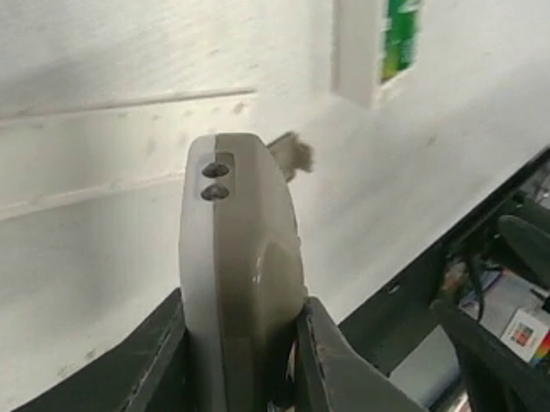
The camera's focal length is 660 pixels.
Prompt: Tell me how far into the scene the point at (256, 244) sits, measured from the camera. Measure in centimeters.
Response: About 11.7 centimeters

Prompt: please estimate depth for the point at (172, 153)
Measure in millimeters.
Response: About 224 millimeters

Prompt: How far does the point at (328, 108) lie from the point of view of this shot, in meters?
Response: About 0.288 meters

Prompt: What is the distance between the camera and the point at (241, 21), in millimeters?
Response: About 221 millimeters

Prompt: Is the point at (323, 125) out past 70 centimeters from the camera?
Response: No

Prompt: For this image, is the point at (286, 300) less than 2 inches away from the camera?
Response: No

